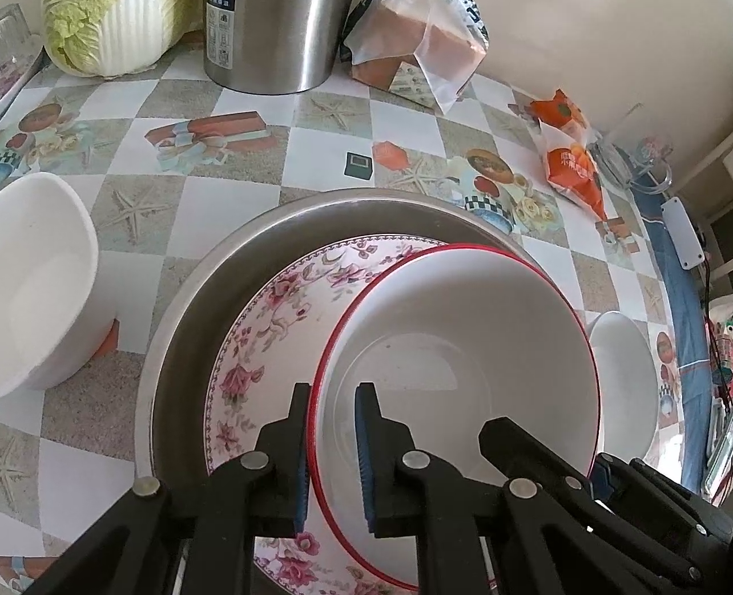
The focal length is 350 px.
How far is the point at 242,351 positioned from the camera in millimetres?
136

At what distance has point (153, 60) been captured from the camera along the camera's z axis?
224mm

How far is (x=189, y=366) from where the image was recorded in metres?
0.12

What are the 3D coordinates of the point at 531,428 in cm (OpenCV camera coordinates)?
(7.6, 5.8, 13.8)

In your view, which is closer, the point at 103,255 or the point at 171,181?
the point at 103,255

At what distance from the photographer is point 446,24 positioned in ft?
0.72

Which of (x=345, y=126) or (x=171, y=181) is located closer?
(x=171, y=181)

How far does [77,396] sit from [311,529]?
14.7 cm

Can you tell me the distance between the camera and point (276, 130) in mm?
245

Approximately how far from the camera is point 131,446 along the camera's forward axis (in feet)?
0.47

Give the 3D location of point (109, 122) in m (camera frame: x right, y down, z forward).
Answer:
(-0.208, -0.148, 0.205)

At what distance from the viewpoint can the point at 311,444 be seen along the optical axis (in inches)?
3.28

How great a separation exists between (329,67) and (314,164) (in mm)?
123

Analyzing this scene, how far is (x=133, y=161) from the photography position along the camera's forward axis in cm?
20.1

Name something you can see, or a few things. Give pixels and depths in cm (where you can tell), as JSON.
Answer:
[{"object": "bagged bread loaf", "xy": [420, 32], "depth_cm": 22.2}, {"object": "white deep bowl", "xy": [17, 283]}, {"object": "red-rimmed white bowl", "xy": [454, 346], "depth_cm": 15.7}, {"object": "floral plate", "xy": [272, 323], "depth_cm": 14.9}, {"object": "large steel basin", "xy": [186, 312], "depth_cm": 12.7}]

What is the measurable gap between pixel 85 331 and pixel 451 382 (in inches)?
6.85
